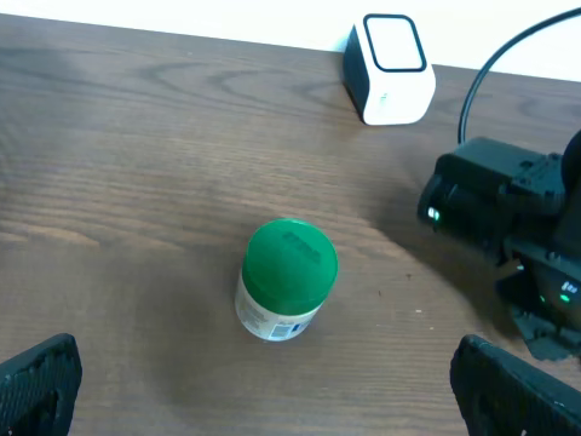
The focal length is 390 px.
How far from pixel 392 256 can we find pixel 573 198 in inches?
8.10

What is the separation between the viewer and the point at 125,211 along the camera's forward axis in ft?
1.194

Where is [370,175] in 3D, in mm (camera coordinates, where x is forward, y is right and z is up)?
(455, 91, 49)

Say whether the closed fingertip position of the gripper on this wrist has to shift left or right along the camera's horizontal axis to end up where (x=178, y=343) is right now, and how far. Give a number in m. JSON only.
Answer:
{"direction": "left", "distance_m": 0.081}

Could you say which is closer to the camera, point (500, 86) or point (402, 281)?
point (402, 281)

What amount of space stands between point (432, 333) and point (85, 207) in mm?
338

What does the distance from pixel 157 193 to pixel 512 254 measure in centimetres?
30.2

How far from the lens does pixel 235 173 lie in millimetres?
416

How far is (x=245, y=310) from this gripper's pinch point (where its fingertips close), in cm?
21.2

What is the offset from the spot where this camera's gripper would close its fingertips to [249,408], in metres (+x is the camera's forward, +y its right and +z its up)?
(0.194, -0.023, -0.108)

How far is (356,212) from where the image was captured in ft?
1.377

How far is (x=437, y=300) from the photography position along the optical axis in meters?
0.376

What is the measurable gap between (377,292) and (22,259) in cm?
31.3

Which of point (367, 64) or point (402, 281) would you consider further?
point (367, 64)

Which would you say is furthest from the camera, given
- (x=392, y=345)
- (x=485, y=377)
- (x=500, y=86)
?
(x=500, y=86)

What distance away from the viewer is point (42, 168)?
37.2 centimetres

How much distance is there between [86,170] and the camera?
0.381 metres

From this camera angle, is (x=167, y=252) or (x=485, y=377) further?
(x=167, y=252)

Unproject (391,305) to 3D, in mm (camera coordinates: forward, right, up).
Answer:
(364, 91, -80)

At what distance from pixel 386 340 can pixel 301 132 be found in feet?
0.838

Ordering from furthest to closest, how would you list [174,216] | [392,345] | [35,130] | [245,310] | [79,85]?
1. [79,85]
2. [35,130]
3. [174,216]
4. [392,345]
5. [245,310]

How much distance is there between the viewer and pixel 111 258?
33.4 centimetres

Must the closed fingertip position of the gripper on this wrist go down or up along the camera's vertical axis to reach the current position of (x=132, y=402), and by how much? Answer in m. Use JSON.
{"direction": "down", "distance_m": 0.099}

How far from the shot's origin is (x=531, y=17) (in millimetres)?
579

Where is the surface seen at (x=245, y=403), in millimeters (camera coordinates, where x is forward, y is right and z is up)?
(290, -34, -139)

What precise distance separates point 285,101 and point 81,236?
11.55 inches

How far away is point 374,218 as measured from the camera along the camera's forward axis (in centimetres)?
41.9
